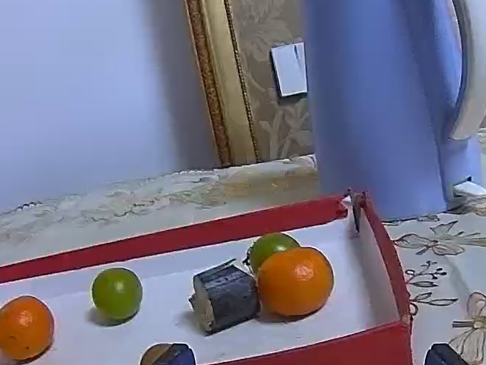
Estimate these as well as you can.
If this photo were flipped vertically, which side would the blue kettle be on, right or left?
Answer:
right
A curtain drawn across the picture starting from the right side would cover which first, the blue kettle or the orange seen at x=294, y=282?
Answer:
the blue kettle
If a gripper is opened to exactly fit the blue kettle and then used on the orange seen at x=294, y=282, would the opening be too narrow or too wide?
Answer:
too wide
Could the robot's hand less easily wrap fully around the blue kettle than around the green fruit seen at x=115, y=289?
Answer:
yes
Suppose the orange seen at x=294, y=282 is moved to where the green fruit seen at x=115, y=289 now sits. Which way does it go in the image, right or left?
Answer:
left
